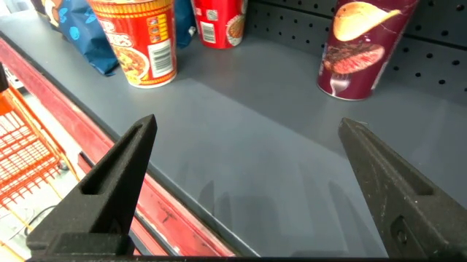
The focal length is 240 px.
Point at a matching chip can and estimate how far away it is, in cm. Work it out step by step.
Location: (360, 47)
Edges: (331, 26), (390, 55)
Apparent size = sqrt((390 - 331)**2 + (55 - 26)**2) = 66 px
True size ~ 6.7 cm
Distance = focal length * true size / apparent size = 240 * 6.7 / 66 = 24.4 cm
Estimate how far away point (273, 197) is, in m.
0.20
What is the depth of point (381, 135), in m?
0.25
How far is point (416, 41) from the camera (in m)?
0.28
